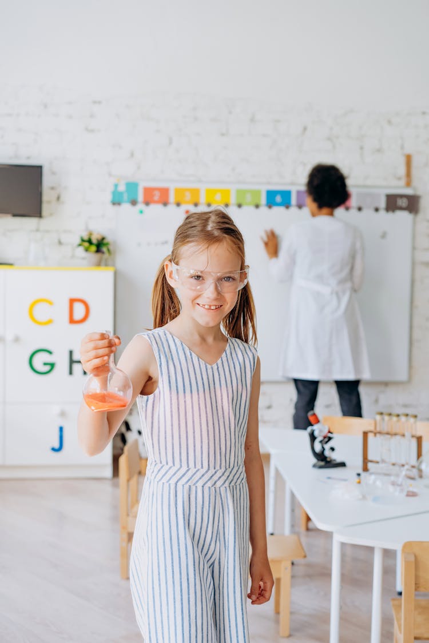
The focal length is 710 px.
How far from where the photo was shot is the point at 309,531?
3.55 m

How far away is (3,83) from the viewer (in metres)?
4.71

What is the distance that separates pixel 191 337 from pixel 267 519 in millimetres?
2310

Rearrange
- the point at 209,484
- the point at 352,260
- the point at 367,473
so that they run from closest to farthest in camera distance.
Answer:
the point at 209,484, the point at 367,473, the point at 352,260

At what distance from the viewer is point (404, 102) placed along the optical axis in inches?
196

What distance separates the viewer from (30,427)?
436 centimetres

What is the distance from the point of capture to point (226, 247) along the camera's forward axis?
54.9 inches

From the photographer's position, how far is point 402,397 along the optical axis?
16.6ft

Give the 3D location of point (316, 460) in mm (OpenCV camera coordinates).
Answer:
(380, 520, 2662)

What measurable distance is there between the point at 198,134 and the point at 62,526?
2698mm

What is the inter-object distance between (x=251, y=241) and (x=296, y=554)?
2.72 m

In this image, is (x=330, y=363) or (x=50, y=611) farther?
(x=330, y=363)

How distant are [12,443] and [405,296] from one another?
281 centimetres

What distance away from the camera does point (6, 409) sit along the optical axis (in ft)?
14.3

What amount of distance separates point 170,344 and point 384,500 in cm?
114

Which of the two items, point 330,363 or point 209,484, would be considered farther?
point 330,363

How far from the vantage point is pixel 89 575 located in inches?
117

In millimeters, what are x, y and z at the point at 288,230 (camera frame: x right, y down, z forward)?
(483, -596, 4633)

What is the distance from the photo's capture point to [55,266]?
4660 mm

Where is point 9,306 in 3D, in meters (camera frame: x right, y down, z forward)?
(-1.25, -0.09, 4.32)

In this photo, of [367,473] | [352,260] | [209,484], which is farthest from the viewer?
[352,260]

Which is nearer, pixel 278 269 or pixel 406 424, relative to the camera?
pixel 406 424

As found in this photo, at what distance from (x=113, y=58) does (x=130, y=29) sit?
0.72 ft
